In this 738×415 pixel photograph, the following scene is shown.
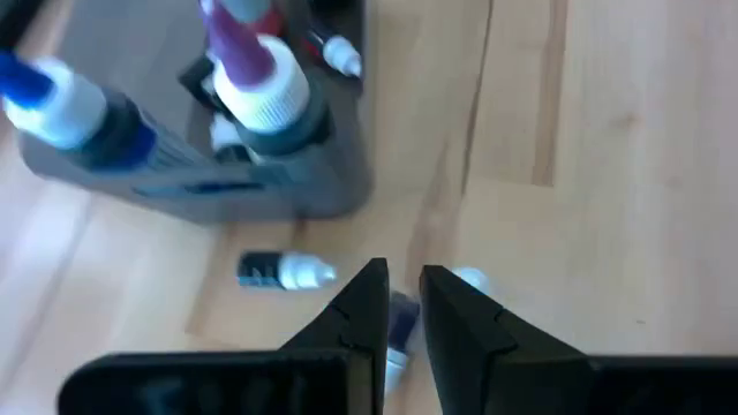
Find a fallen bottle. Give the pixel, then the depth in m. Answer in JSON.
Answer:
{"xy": [285, 273], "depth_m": 0.176}

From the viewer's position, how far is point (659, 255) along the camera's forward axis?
0.534 feet

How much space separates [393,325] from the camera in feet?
0.541

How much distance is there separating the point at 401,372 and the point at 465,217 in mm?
78

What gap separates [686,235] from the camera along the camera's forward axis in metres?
0.166

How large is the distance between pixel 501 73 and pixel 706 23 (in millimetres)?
119

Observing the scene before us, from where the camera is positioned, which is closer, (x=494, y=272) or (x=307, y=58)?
(x=494, y=272)

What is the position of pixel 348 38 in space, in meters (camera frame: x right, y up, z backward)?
(-0.015, 0.111, -0.239)

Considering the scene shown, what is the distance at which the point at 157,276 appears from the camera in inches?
7.49

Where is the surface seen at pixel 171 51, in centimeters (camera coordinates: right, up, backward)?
(-13.7, 10.9, -25.3)

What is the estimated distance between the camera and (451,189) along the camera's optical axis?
7.47 inches

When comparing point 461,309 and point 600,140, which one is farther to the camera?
point 600,140

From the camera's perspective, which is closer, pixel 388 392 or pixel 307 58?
pixel 388 392

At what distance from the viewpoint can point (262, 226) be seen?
0.656 ft

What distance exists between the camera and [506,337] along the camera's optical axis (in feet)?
0.209

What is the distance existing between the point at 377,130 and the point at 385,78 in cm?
3.8

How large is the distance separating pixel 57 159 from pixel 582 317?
220 millimetres

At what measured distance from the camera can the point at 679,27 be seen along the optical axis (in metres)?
0.213
